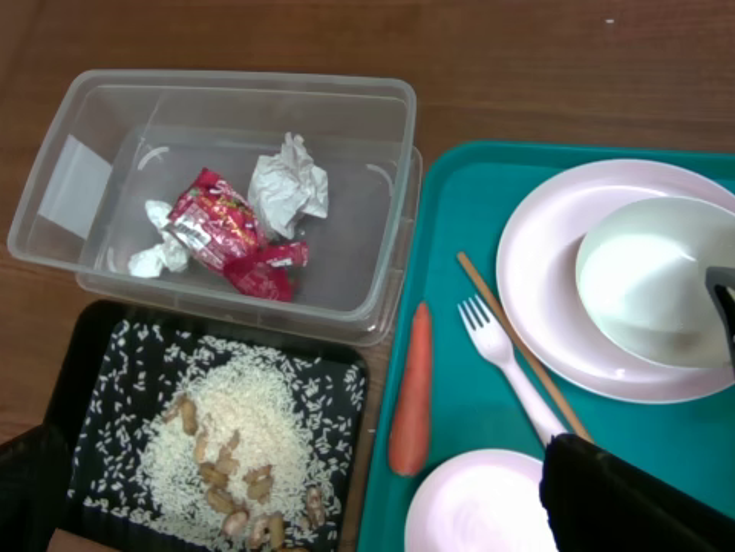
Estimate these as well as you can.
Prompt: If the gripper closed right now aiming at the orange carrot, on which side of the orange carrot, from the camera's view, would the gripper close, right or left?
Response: left

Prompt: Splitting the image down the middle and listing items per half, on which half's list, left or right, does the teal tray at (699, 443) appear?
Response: right

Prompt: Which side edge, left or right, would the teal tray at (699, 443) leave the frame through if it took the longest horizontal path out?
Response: left

